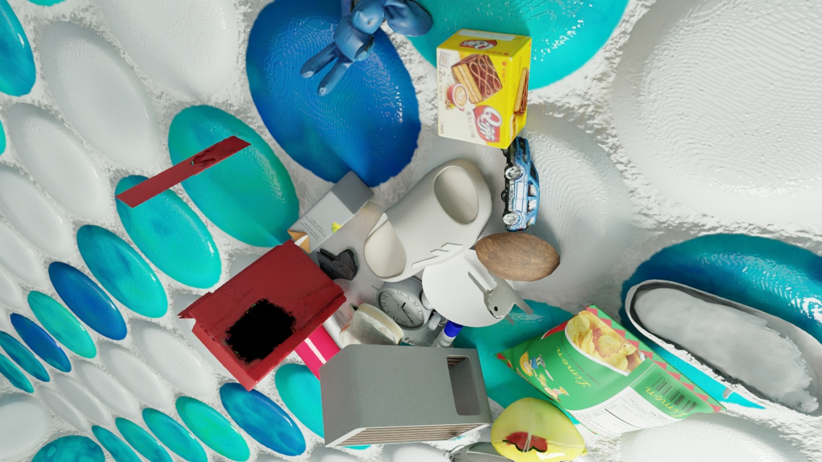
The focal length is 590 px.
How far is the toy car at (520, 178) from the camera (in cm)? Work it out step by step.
Edges: (520, 136), (520, 230)
True size ≈ 11.0 cm
Size in the image = 230 - 136 = 94 px
Depth = focal length * true size / size in the image = 590 * 11.0 / 94 = 69.0 cm
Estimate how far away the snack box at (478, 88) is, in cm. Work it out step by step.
Edges: (484, 31), (484, 145)
True size ≈ 12.2 cm
Size in the image = 145 - 31 = 114 px
Depth = focal length * true size / size in the image = 590 * 12.2 / 114 = 63.1 cm
